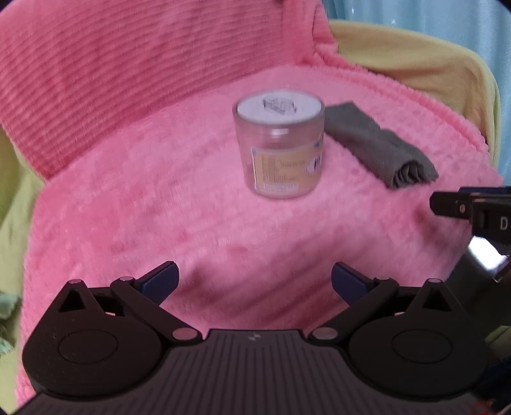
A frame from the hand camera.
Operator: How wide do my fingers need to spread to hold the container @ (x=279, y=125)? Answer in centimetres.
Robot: Close to 7.9 cm.
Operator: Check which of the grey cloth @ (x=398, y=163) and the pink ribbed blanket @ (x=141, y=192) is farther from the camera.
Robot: The pink ribbed blanket is further away.
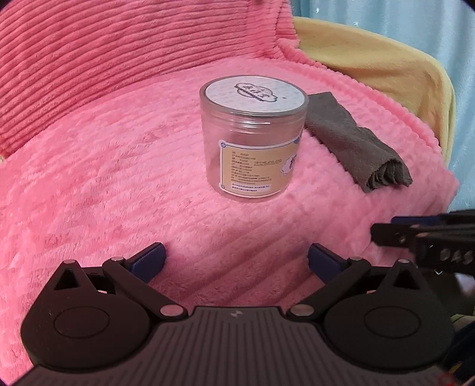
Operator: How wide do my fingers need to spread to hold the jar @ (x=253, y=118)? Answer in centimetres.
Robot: Close to 7.6 cm.
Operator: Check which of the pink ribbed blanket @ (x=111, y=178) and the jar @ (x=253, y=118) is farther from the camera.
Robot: The pink ribbed blanket is further away.
